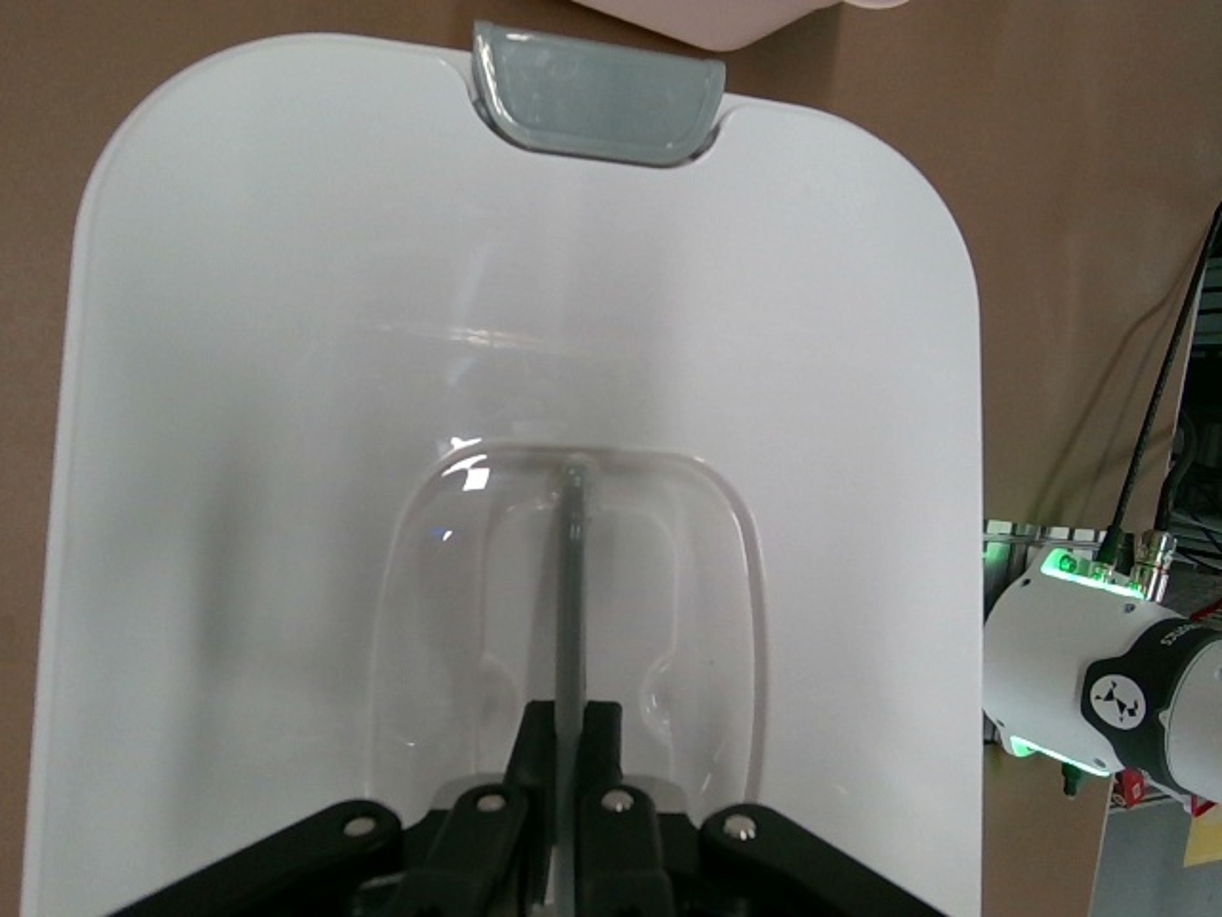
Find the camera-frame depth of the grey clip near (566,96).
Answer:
7.3 in
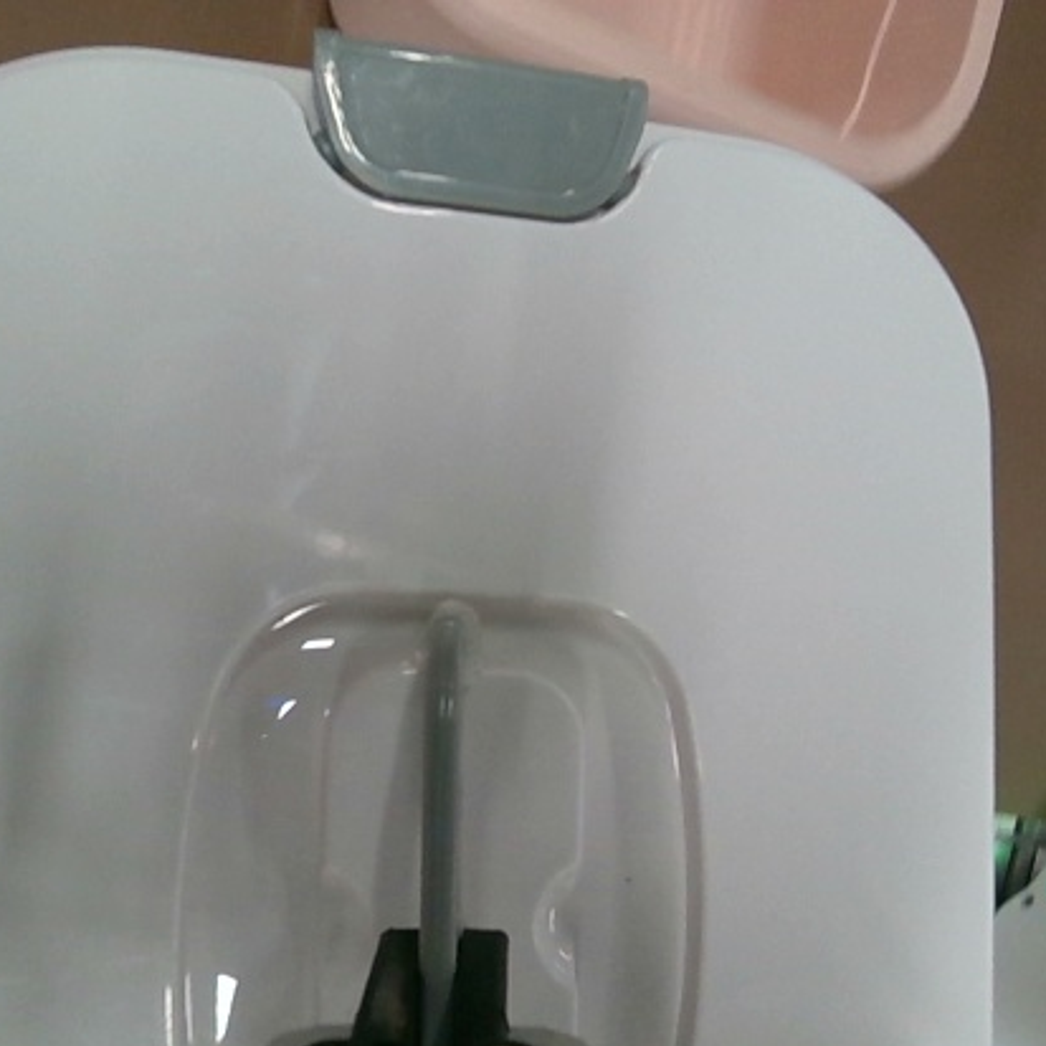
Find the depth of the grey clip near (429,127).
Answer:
7.1 in
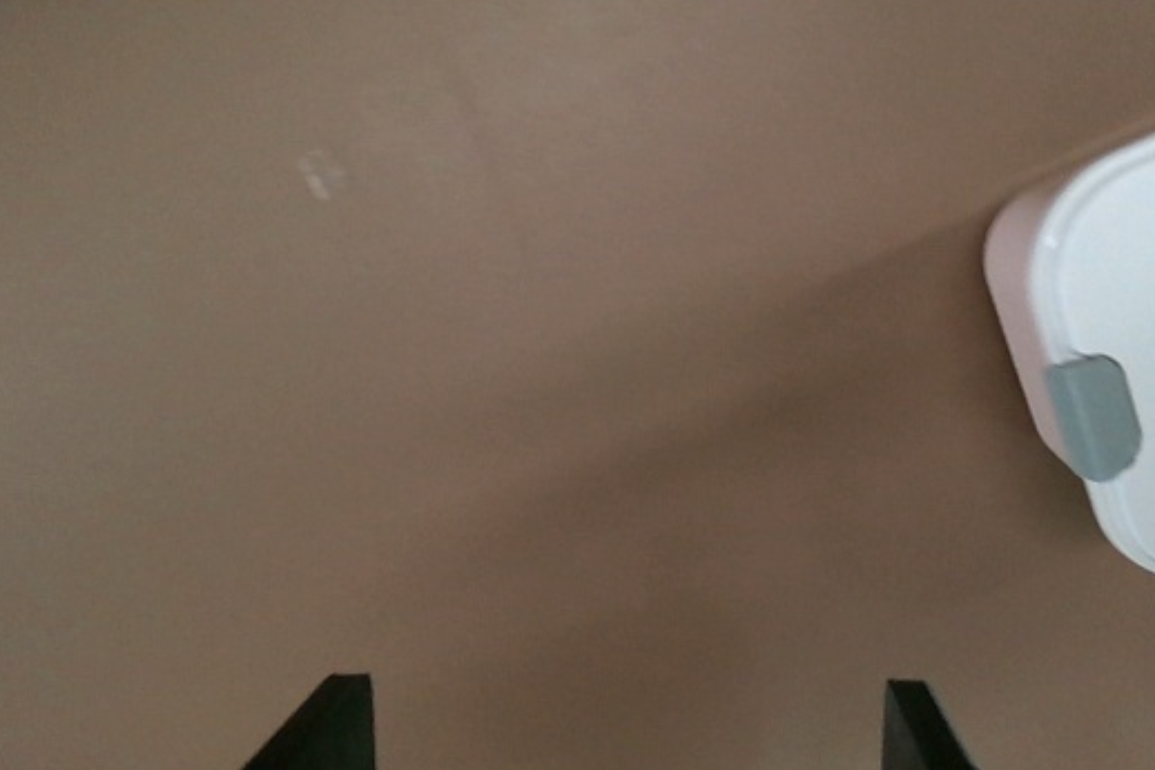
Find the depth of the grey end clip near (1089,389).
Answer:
17.1 in
